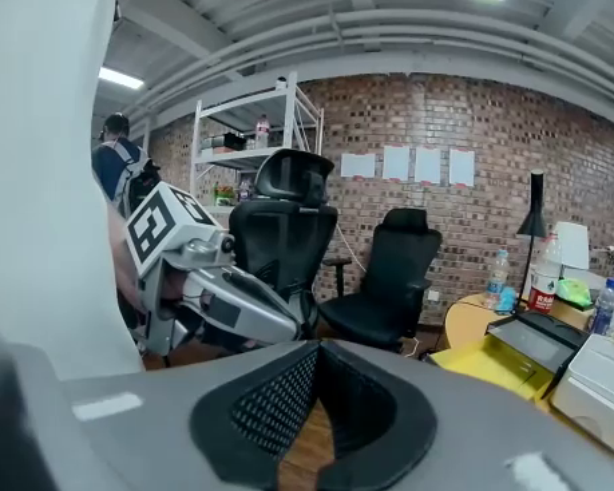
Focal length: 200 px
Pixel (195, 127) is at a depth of 139.3 centimeters.
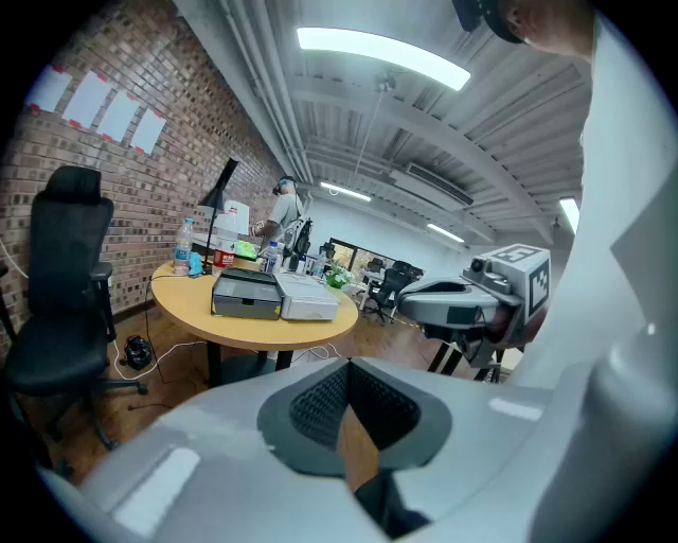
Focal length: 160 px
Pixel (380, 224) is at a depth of 381.0 centimeters.
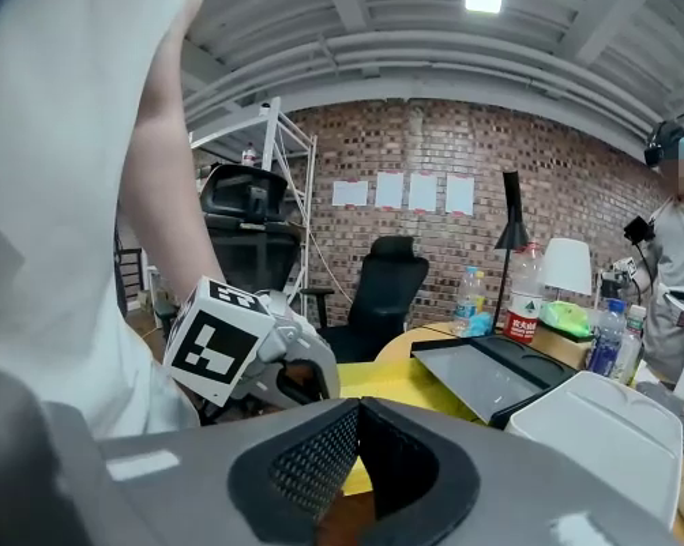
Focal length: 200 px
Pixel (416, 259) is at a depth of 119.3 centimeters.
